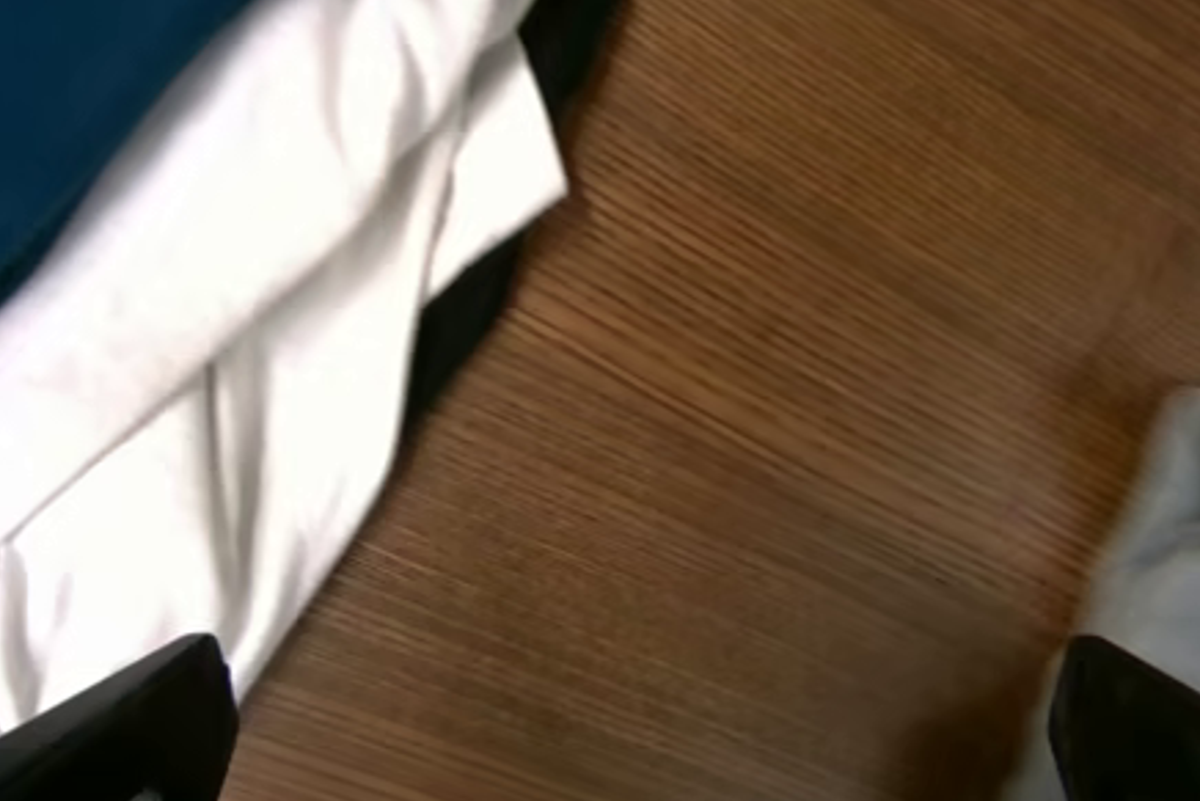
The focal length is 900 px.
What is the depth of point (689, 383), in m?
0.20
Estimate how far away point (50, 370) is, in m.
0.15
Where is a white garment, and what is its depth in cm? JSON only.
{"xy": [114, 502], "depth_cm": 15.8}
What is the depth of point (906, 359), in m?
0.21
